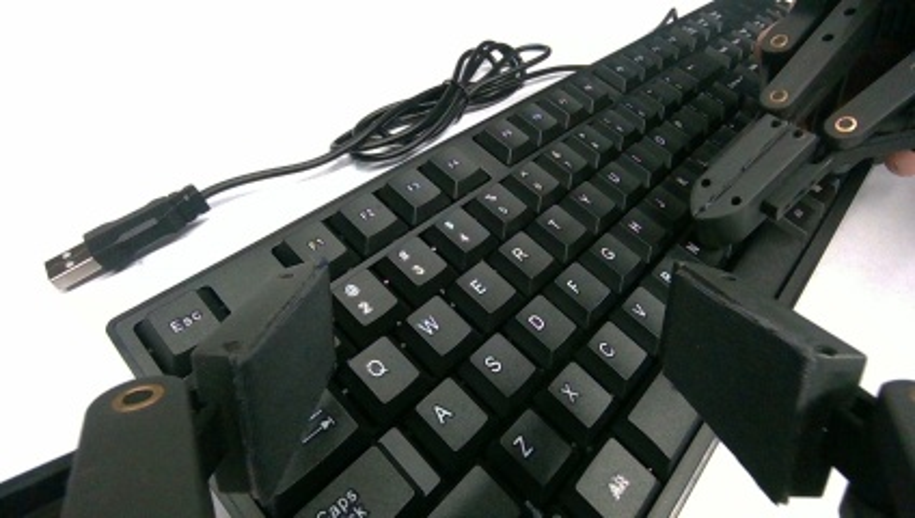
<question>In the real world, how wide is the loose USB plug? I need it in centimetres. Answer in JSON.</question>
<answer>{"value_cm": 1.3}</answer>
<question>Measure the straight-line distance from the loose USB plug at (119, 236) to the keyboard at (540, 249). I need it in centimetres. Answer in JSON.</question>
<answer>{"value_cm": 12.7}</answer>
